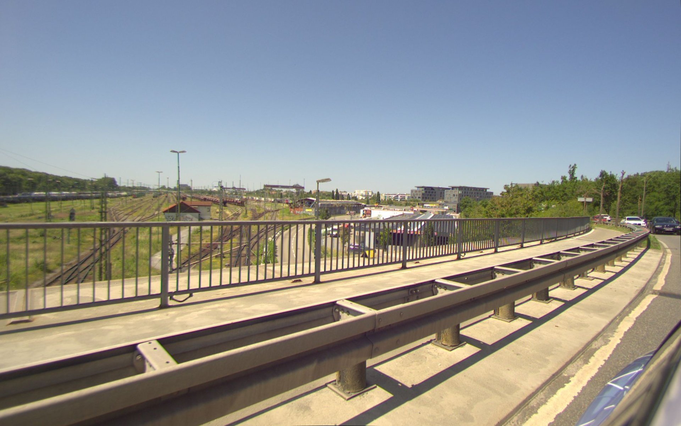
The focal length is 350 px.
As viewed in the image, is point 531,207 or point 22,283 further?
point 531,207

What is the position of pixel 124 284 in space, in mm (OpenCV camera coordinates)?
(-21953, 7556, 36552)

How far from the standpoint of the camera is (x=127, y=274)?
37461 mm

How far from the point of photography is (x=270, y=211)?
76731 millimetres

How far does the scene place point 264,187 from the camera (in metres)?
47.4

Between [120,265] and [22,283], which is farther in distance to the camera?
[120,265]

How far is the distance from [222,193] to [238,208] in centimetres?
338

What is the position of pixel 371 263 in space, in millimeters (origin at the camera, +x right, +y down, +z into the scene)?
(767, 1137, 7602)

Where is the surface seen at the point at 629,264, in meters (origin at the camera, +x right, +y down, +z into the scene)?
(7.45, 1.36, 8.94)

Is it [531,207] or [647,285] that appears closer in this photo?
[647,285]

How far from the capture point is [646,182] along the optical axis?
77.5 meters

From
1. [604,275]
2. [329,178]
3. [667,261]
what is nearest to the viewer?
[604,275]

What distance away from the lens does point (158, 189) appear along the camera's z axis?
199 ft

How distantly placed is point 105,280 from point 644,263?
122 feet

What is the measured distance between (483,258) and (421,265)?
7.47ft

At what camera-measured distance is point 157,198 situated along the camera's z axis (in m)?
60.8

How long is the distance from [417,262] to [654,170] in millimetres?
97270

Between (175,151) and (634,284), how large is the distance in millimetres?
27118

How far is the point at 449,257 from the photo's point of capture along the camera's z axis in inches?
350

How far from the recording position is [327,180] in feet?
63.0

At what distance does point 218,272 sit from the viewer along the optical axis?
4264 centimetres

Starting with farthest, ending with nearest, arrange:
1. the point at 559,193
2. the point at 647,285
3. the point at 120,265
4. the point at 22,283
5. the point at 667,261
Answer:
1. the point at 559,193
2. the point at 120,265
3. the point at 22,283
4. the point at 667,261
5. the point at 647,285

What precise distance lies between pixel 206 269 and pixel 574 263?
144ft
